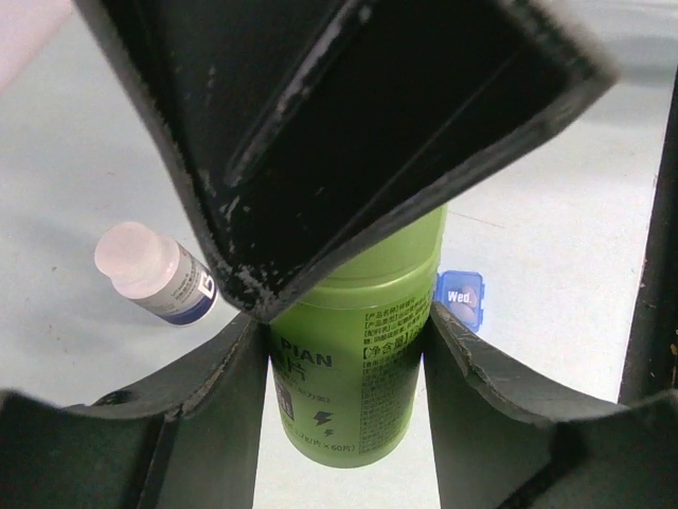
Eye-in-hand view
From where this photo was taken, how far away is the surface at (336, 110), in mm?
61 mm
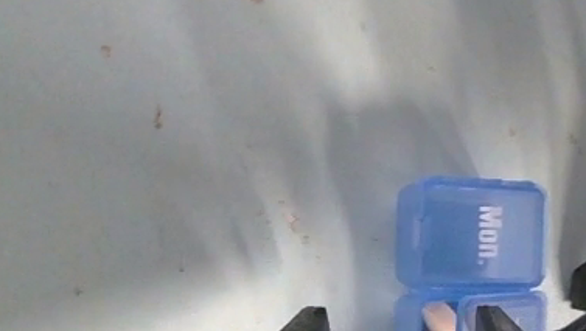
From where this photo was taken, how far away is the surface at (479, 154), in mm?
191 mm
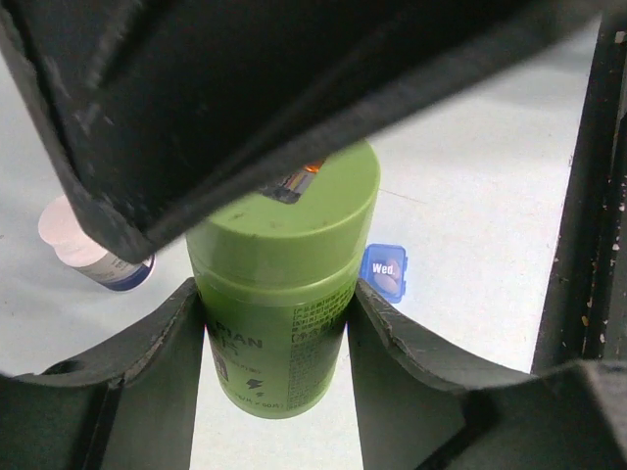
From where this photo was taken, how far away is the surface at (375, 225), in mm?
336 mm
